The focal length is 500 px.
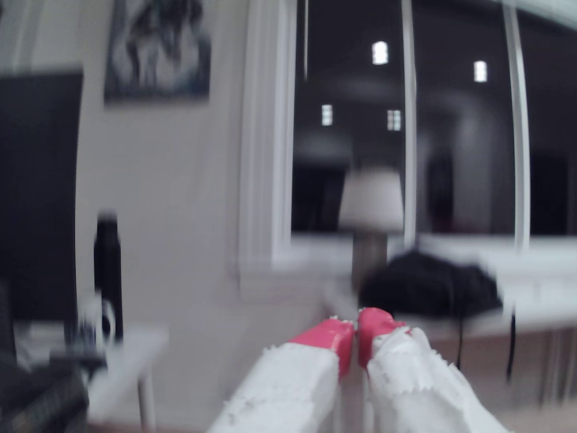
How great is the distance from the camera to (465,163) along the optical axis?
5.496 ft

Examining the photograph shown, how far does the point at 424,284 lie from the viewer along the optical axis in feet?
3.666

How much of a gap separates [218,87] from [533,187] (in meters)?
1.212

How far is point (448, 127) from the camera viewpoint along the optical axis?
1666 mm

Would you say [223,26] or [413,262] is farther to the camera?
[223,26]

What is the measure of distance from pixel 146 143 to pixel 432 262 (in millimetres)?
966

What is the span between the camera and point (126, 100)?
60.32 inches

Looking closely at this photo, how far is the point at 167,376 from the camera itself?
1.571 meters

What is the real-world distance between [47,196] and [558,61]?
189.4 centimetres

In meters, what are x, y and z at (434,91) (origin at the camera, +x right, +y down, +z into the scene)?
(0.516, -0.450, 1.656)

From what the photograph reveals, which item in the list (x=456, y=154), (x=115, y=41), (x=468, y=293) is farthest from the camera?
(x=456, y=154)

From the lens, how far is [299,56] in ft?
5.248

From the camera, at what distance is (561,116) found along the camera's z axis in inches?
66.61

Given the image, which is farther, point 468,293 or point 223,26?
point 223,26

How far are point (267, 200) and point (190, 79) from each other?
477mm

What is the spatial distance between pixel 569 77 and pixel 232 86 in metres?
1.363

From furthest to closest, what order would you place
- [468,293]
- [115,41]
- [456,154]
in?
[456,154] → [115,41] → [468,293]

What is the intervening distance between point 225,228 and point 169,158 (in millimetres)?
293

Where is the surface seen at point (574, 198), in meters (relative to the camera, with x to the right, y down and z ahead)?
(1.152, -0.079, 1.705)

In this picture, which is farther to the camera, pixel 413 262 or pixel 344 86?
pixel 344 86

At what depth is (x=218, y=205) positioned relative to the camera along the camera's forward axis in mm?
1571

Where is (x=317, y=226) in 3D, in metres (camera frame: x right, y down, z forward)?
(0.096, 0.032, 1.629)

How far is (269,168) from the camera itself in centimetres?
157.3
